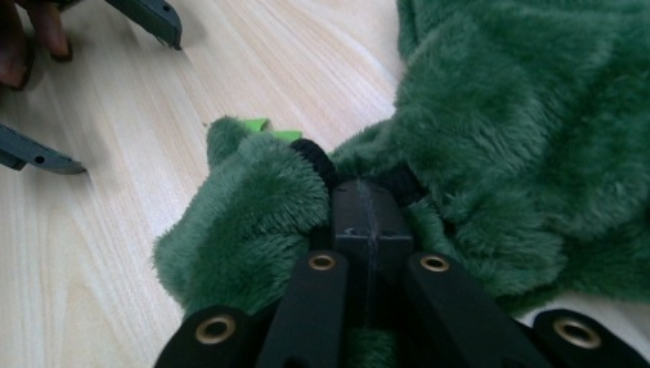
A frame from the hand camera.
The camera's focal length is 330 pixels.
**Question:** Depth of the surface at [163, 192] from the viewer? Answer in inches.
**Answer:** Its depth is about 5.8 in.

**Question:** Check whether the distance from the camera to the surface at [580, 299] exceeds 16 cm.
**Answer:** no

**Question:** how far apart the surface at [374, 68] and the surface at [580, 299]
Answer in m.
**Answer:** ~0.114 m

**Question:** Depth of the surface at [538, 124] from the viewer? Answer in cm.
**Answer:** Estimated at 9.0 cm.

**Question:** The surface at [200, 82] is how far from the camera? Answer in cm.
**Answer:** It's roughly 17.0 cm from the lens.

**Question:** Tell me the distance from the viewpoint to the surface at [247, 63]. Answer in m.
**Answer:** I'd say 0.169 m.

